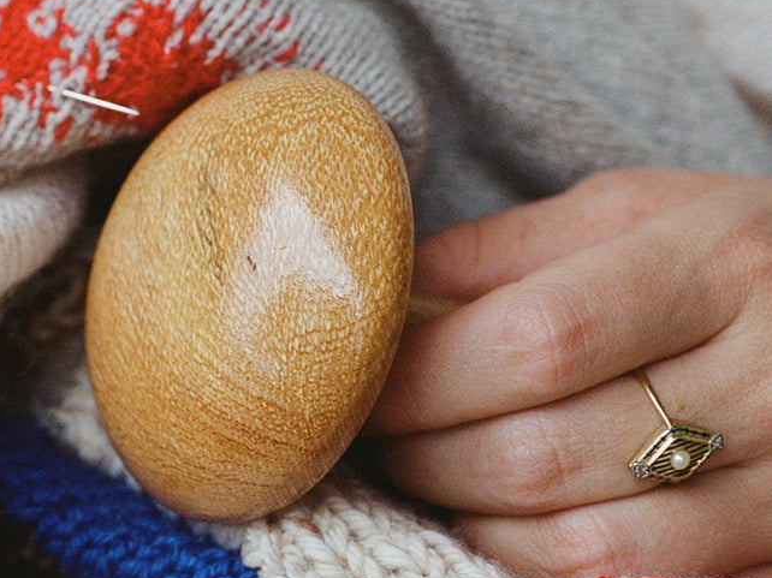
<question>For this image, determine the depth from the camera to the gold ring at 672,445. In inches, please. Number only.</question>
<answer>10.2</answer>
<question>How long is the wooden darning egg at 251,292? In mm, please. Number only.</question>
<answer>64</answer>
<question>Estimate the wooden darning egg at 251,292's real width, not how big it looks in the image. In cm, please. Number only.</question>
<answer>4.3</answer>
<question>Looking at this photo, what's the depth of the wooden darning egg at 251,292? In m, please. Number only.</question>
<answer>0.236</answer>
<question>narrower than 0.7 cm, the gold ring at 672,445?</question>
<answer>No</answer>
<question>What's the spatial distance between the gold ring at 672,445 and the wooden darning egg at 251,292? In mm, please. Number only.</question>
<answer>73</answer>
